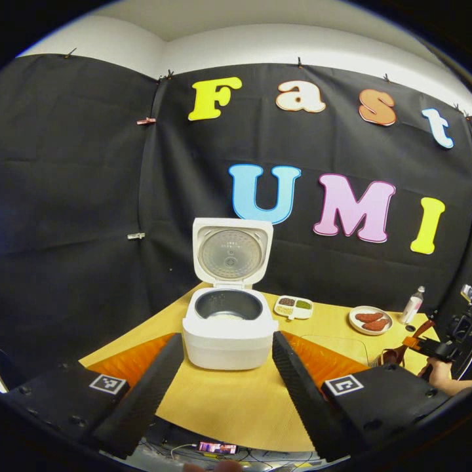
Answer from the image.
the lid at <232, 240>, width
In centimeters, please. 23.5 centimeters
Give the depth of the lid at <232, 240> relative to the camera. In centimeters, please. 63.5 centimeters
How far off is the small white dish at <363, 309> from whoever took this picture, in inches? 28.9 inches
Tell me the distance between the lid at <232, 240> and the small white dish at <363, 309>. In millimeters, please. 690 millimeters
